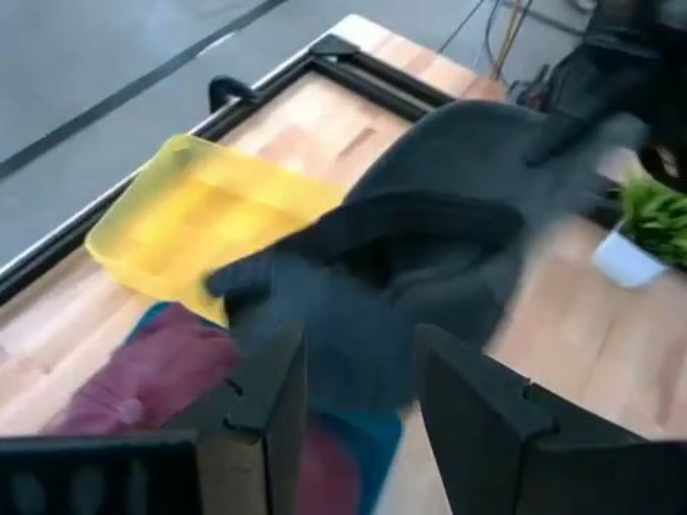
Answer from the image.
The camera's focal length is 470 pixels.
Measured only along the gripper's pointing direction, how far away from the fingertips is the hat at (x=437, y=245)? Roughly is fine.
~13 centimeters

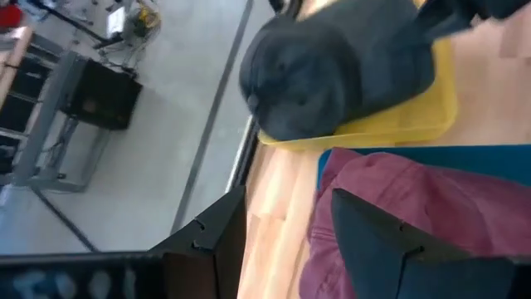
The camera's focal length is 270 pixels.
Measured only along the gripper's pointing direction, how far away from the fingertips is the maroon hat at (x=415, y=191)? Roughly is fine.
~11 centimeters

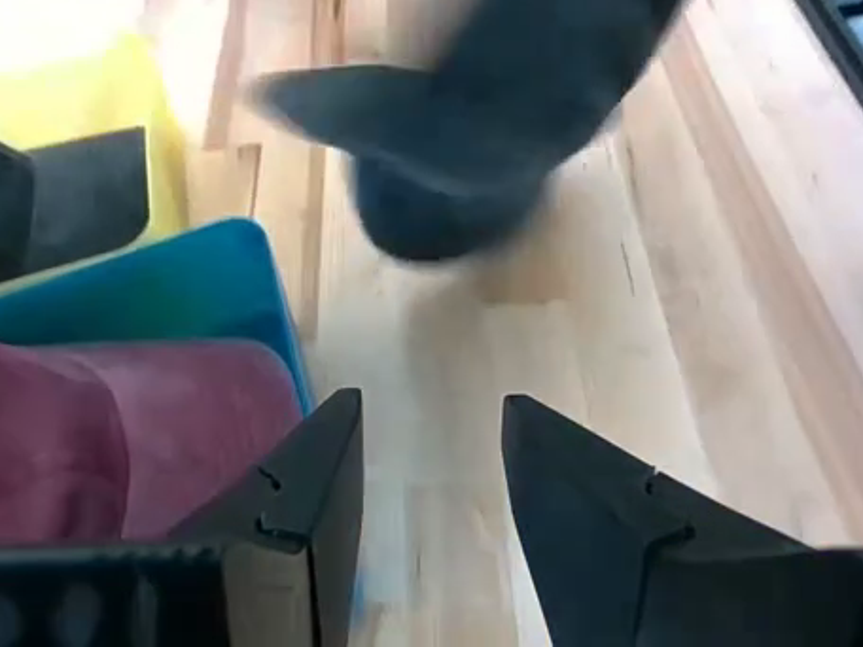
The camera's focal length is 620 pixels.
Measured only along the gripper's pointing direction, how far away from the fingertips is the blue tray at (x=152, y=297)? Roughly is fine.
~19 centimeters

